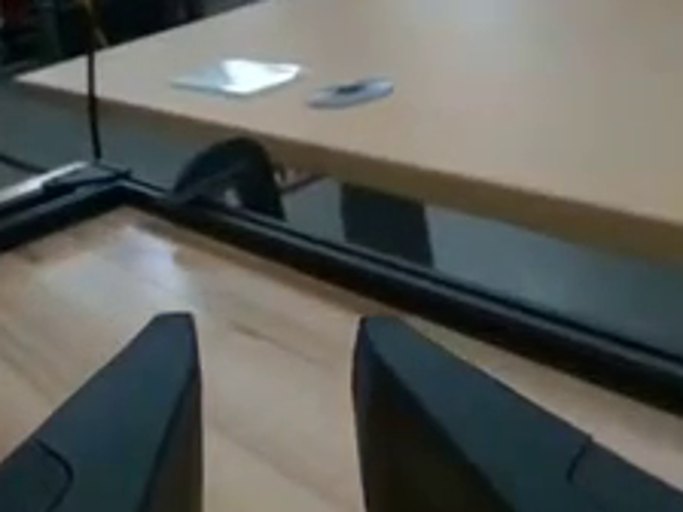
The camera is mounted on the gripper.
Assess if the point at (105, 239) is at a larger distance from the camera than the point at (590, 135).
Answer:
Yes.
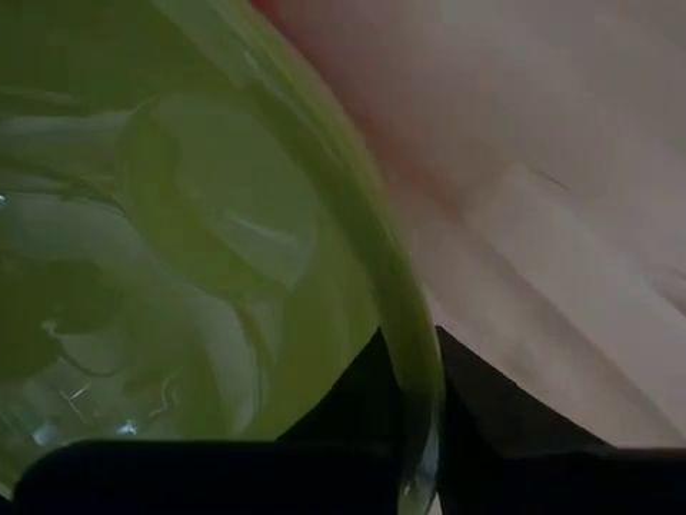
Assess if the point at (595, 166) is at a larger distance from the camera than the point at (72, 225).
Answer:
Yes.
